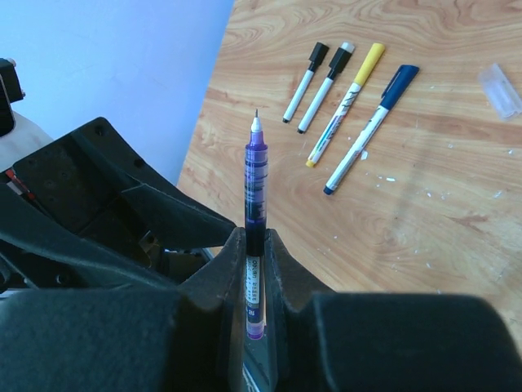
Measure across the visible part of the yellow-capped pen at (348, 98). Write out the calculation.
Real size ≈ 14.0 cm
Endpoints: (310, 166), (380, 44)
Size in the image = √((380 − 310)² + (166 − 44)²) = 141 px
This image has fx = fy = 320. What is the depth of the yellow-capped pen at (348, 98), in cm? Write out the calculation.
Depth = focal length × real size / size in the image = 320 × 14.0 / 141 = 31.8 cm
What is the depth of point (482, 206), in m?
0.216
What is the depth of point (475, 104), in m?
0.233
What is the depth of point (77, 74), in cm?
62.0
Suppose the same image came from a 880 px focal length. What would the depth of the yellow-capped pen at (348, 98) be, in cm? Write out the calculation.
Depth = focal length × real size / size in the image = 880 × 14.0 / 141 = 87.4 cm
